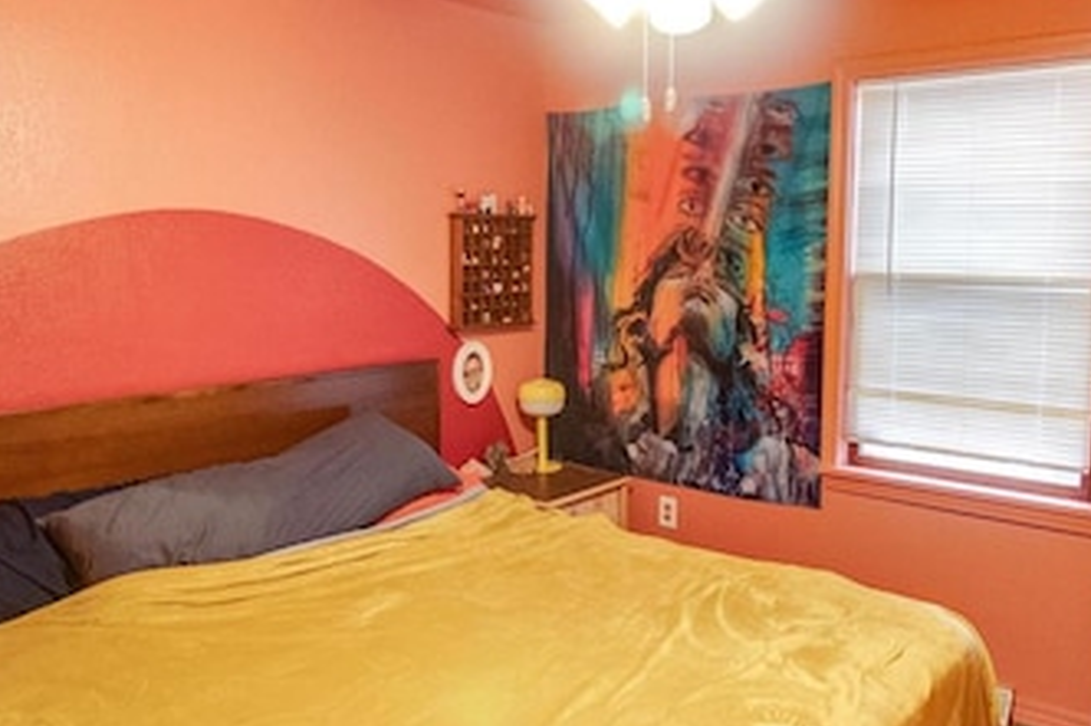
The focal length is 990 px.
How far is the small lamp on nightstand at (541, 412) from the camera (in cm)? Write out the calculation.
Opposite edges: (541, 376), (541, 474)
Real size ≈ 39.5 cm
Apparent size = 474 - 376 = 98 px
Distance = focal length * real size / apparent size = 990 * 39.5 / 98 = 399.0 cm
